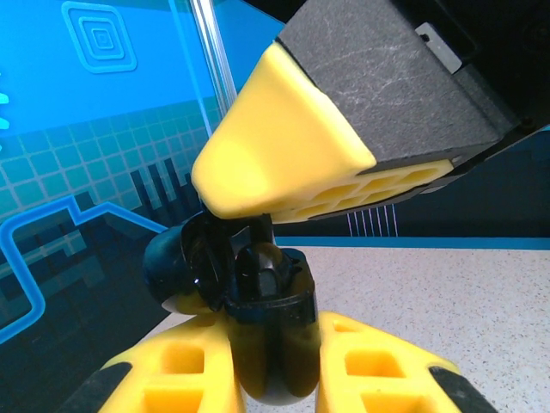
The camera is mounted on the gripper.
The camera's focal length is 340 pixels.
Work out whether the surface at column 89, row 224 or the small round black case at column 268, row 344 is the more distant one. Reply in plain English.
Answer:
Depth comparison of the surface at column 89, row 224 and the small round black case at column 268, row 344: the farther is the surface at column 89, row 224.
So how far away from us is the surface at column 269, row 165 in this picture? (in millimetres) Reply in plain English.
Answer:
From the lens, the surface at column 269, row 165 is about 73 millimetres away.
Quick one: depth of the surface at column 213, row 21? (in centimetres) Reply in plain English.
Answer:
The camera sees the surface at column 213, row 21 at a depth of 78.2 centimetres.
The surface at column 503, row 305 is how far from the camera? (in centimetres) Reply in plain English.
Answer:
Seen from the camera, the surface at column 503, row 305 lies at a depth of 48.3 centimetres.
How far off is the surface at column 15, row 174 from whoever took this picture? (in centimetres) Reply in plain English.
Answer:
The surface at column 15, row 174 appears at a camera distance of 47.6 centimetres.
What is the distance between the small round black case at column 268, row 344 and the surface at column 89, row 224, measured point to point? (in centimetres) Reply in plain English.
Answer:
Measured point to point, the small round black case at column 268, row 344 and the surface at column 89, row 224 are 58.6 centimetres apart.
